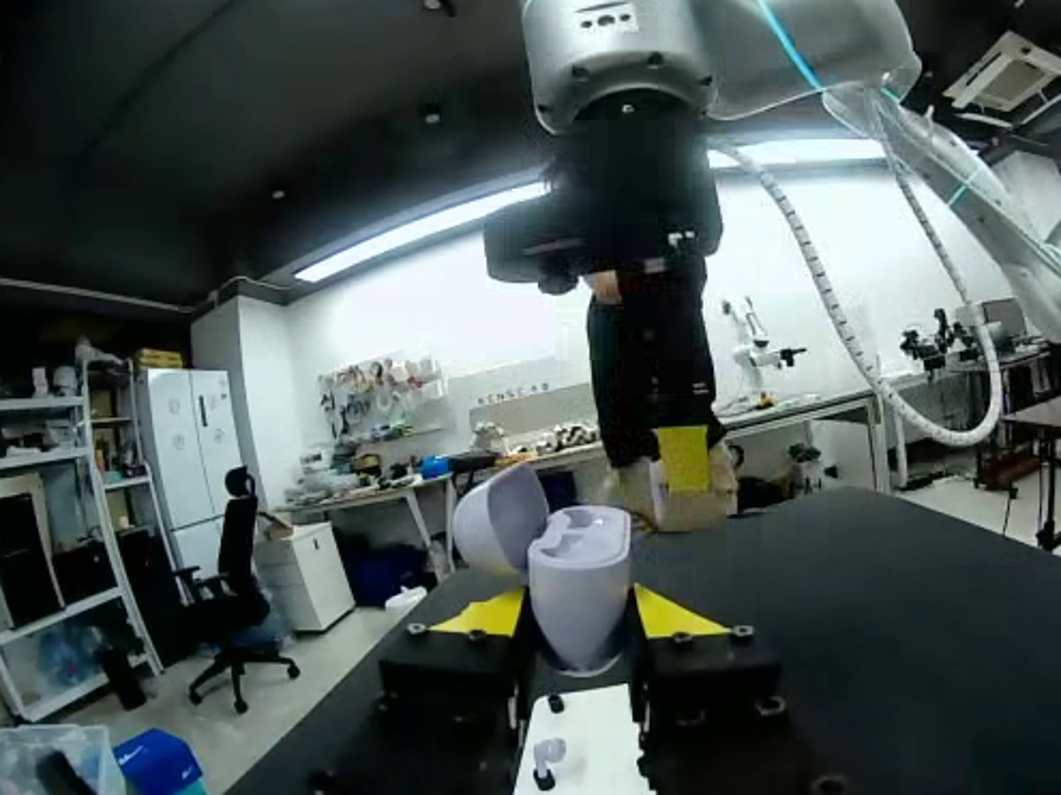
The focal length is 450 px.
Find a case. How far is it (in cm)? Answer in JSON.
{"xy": [577, 583], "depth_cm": 10.2}
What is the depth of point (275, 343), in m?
3.219
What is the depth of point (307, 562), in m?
2.198
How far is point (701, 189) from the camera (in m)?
0.168
